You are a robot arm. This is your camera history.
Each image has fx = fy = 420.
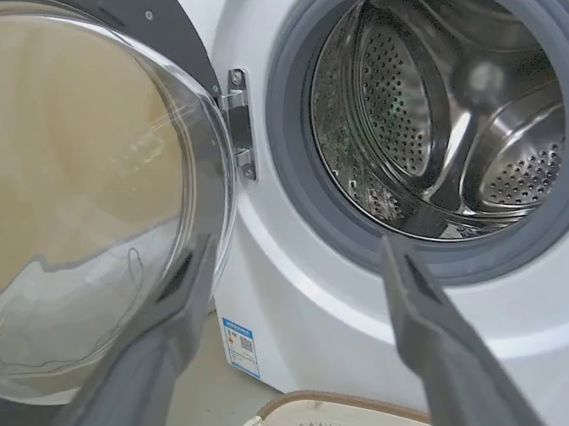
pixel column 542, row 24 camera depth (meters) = 0.30
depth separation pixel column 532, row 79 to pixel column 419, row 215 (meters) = 0.10
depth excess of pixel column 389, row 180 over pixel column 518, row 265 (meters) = 0.43
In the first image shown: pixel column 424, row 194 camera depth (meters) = 0.82
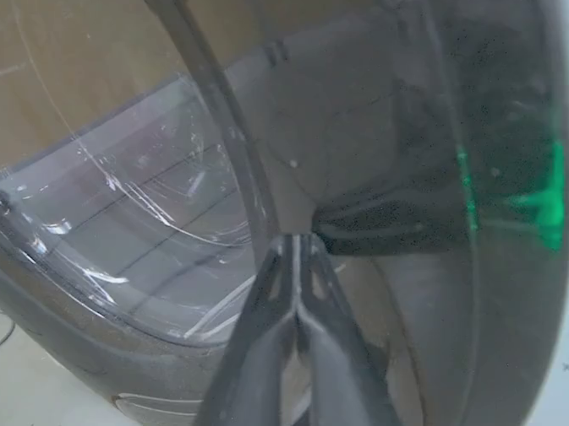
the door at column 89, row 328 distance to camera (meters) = 0.32
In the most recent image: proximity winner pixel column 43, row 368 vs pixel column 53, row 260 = pixel column 53, row 260
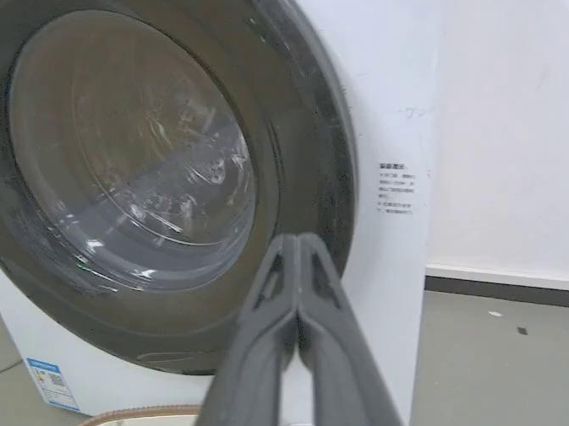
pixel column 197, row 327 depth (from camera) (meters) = 0.46
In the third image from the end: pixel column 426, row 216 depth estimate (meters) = 0.76
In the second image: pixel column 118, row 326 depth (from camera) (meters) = 0.31
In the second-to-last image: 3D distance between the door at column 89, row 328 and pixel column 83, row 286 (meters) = 0.03
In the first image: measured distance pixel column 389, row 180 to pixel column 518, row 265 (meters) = 0.45
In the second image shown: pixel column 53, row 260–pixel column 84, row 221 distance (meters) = 0.04
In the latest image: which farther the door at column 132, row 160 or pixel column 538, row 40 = pixel column 538, row 40
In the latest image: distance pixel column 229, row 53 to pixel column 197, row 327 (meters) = 0.29
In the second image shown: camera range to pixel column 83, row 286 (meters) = 0.33
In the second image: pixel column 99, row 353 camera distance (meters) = 0.32
